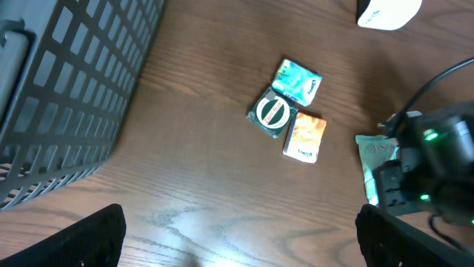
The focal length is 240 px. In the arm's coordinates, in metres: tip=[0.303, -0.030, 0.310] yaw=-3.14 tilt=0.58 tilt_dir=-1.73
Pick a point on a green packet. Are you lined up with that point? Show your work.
Green packet: pixel (272, 113)
Where the gripper would land: (218, 174)
Error right in the image: about 0.086 m
Error up in the image: about 0.101 m
Image right, in the arm's axes = (cos(yaw), sin(yaw)) = (cos(-3.14), sin(-3.14)) = (-1.000, -0.002)
Image up, in the arm's axes = (-sin(yaw), cos(yaw)) = (0.002, -1.000)
Move = error right * image right + error up * image up = 0.086 * (-1.000, -0.002) + 0.101 * (0.002, -1.000) = (-0.086, -0.101) m
New position = tip + move = (0.303, -0.030) + (-0.086, -0.101) = (0.217, -0.131) m
Distance to move = sqrt((-0.086)^2 + (-0.101)^2) = 0.133 m
Lined up (within 0.02 m)? 0.133 >= 0.02, so no
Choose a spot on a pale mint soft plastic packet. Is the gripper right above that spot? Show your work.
Pale mint soft plastic packet: pixel (378, 147)
Where the gripper would land: (218, 174)
Error right in the image: about 0.276 m
Error up in the image: about 0.047 m
Image right, in the arm's axes = (cos(yaw), sin(yaw)) = (cos(-3.14), sin(-3.14)) = (-1.000, -0.002)
Image up, in the arm's axes = (-sin(yaw), cos(yaw)) = (0.002, -1.000)
Move = error right * image right + error up * image up = 0.276 * (-1.000, -0.002) + 0.047 * (0.002, -1.000) = (-0.276, -0.048) m
New position = tip + move = (0.303, -0.030) + (-0.276, -0.048) = (0.027, -0.078) m
Distance to move = sqrt((-0.276)^2 + (-0.048)^2) = 0.280 m
Lined up (within 0.02 m)? 0.280 >= 0.02, so no
